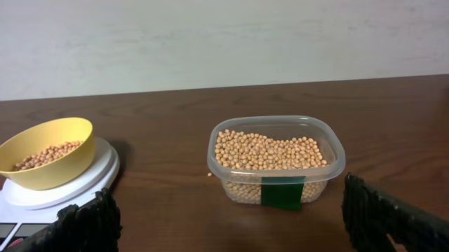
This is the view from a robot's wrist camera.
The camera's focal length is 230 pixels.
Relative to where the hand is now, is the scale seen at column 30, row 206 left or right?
left
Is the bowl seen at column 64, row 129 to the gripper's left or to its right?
left
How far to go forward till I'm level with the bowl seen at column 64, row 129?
about 24.7 centimetres
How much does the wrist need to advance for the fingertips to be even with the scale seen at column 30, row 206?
about 14.3 centimetres
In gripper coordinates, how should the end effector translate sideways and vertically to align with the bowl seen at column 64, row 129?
25.0 centimetres to the left; 8.4 centimetres down
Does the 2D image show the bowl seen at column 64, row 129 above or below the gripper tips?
above
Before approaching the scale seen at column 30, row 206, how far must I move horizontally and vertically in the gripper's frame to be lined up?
24.4 centimetres to the left; 14.2 centimetres down
